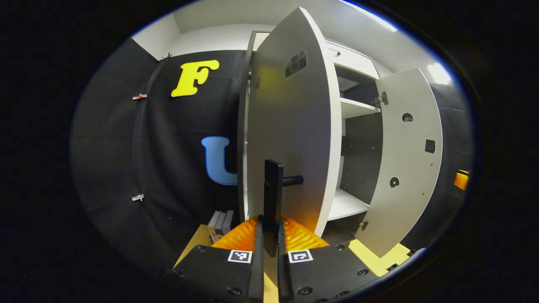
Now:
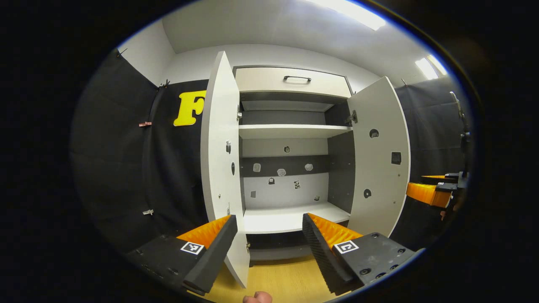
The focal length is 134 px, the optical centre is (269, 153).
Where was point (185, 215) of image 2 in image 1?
[180, 199]
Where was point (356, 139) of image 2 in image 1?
[385, 121]
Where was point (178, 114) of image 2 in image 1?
[177, 84]
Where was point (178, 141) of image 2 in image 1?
[175, 113]
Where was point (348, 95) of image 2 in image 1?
[377, 76]
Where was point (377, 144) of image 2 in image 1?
[410, 129]
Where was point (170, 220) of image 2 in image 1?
[163, 206]
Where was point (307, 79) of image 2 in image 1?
[337, 52]
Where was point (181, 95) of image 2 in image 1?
[183, 65]
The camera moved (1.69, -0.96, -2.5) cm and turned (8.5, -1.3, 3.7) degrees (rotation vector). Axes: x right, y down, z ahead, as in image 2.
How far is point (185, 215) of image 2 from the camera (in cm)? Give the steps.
In image 1: (180, 199)
Lens distortion: too large to triangulate
Depth by eye: about 17.4 cm
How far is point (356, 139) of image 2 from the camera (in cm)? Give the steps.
In image 1: (385, 121)
Lens distortion: too large to triangulate
Depth by eye: about 10.5 cm
